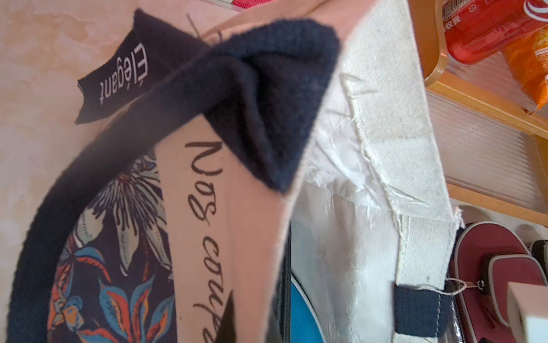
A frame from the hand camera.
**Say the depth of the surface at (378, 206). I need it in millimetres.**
About 221 millimetres.

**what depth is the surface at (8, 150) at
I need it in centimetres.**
About 23.8 centimetres.

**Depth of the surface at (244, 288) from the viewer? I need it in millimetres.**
About 74 millimetres.

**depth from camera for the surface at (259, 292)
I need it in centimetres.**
About 7.2 centimetres.

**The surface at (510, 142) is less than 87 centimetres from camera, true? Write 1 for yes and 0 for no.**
1

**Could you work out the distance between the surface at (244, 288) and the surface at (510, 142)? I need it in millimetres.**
About 707 millimetres.

